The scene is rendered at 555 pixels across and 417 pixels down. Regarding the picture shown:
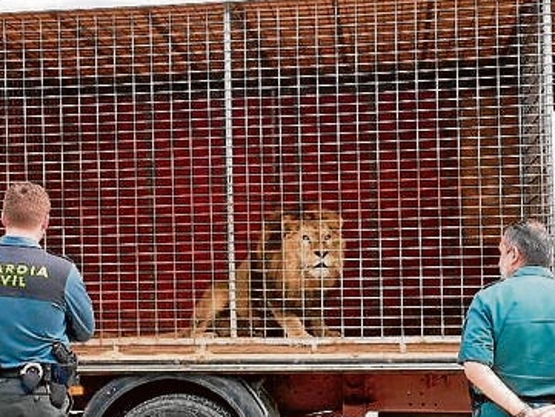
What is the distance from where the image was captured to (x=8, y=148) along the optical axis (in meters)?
7.48

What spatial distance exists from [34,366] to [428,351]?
9.28ft

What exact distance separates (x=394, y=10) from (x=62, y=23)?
2.19 metres

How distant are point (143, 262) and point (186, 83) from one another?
4.53 feet

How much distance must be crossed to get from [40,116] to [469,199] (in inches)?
127

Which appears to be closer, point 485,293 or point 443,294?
point 485,293

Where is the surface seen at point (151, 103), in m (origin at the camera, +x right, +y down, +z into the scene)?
(-0.88, -0.73, 7.23)

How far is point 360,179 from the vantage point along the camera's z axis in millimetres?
7819

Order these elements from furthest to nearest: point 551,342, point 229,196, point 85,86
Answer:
1. point 85,86
2. point 229,196
3. point 551,342

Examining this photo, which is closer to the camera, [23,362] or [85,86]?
[23,362]

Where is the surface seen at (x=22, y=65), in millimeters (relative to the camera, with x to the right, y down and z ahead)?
(-1836, -1029, 7406)

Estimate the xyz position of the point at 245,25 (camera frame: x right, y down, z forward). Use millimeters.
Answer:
(-215, -1212, 6886)

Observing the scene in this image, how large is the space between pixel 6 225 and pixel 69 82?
147 inches

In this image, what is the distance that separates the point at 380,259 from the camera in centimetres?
681

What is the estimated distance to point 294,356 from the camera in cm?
639

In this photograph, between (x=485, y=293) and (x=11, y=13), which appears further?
(x=11, y=13)

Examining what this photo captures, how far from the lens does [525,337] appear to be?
14.1 ft

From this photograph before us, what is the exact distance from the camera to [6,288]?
436 cm

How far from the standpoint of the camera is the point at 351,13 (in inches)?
267

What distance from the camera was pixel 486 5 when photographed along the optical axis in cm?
671

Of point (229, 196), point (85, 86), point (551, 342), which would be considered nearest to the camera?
point (551, 342)

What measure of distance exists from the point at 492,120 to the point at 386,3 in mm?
1390

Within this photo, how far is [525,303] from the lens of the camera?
4.35m
